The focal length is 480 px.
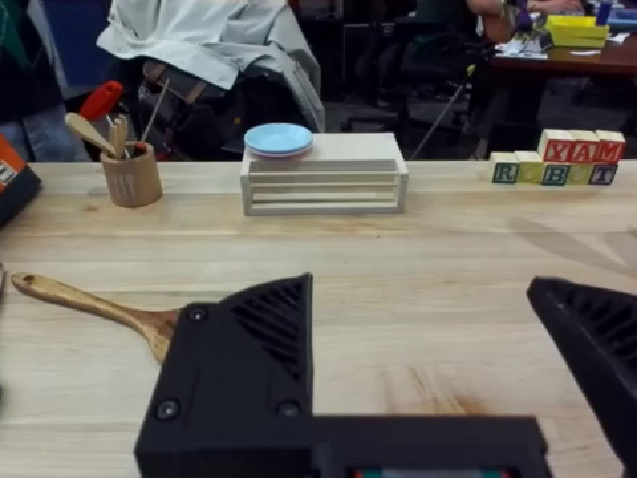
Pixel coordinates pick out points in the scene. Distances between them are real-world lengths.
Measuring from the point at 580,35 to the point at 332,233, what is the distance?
4.846 feet

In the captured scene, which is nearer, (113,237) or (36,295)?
(36,295)

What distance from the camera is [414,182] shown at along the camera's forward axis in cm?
61.8

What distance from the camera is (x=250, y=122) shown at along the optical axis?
4.002 feet

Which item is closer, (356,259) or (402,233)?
(356,259)

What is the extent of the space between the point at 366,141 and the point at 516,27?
130.1 centimetres

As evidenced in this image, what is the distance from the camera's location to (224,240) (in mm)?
510

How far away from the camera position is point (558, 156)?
59.3 centimetres

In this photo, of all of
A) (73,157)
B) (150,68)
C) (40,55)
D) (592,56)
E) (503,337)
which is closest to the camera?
(503,337)

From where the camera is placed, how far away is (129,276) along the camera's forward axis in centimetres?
45.9

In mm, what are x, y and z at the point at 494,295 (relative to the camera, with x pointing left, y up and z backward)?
(-159, -51, -439)

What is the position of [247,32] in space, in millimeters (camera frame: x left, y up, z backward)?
(181, 525, -1235)

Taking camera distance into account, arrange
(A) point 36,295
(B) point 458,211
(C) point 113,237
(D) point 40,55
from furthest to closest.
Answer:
1. (D) point 40,55
2. (B) point 458,211
3. (C) point 113,237
4. (A) point 36,295

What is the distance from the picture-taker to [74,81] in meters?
1.419

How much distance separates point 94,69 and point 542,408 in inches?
60.83

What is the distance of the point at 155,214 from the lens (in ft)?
1.814

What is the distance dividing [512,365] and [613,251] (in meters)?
0.215

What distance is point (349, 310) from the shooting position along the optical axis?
1.383 feet

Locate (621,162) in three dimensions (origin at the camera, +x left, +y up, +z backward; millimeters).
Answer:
(-416, 105, -668)

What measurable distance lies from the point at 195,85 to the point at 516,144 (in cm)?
111.8

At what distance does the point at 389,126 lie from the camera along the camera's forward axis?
2.800 metres

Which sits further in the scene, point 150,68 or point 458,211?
point 150,68

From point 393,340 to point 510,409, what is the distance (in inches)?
3.86
